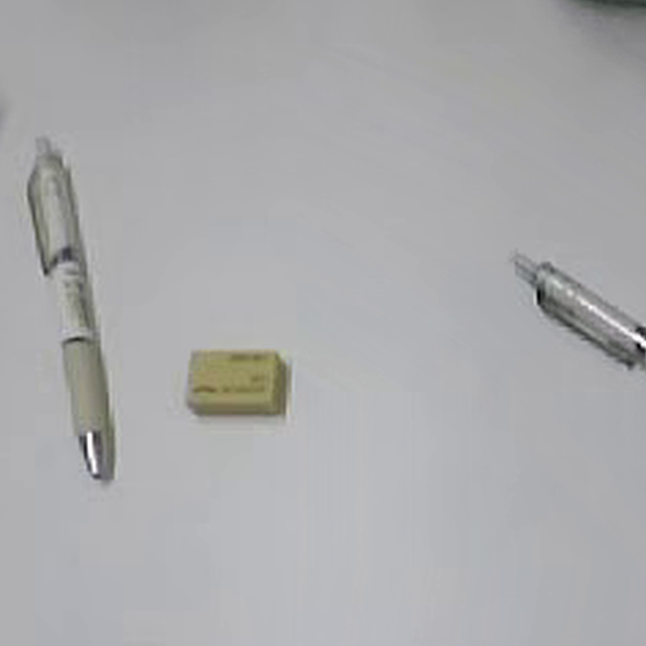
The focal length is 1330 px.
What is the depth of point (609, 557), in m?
0.446
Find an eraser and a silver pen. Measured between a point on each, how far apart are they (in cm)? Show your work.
Eraser: pixel (227, 380), depth: about 47.4 cm
Silver pen: pixel (576, 306), depth: about 47.0 cm
Difference in the image plane: about 12.6 cm
Depth difference = 47.4 - 47.0 = 0.4 cm
Straight-line distance = sqrt(difference in the image plane^2 + depth difference^2) = sqrt(12.6^2 + 0.4^2) = 12.6 cm
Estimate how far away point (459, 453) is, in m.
0.465
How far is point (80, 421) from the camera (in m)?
0.478
